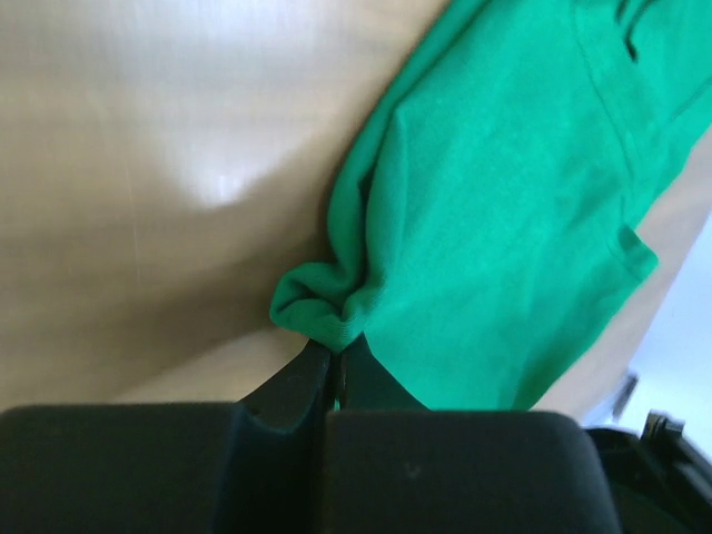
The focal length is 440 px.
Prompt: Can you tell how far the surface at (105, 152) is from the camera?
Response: 0.097 m

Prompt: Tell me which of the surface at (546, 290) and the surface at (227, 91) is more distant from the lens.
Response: The surface at (546, 290)

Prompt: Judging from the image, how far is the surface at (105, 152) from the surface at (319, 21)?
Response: 0.064 m

